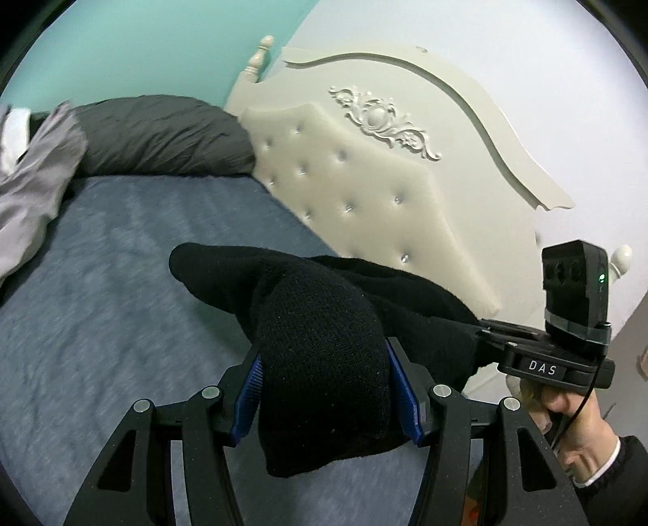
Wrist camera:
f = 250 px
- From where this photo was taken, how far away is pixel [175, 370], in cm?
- About 29.1 centimeters
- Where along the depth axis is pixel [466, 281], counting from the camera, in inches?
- About 19.1 inches
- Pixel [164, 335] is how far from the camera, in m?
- About 0.320 meters
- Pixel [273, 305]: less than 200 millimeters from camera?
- Yep
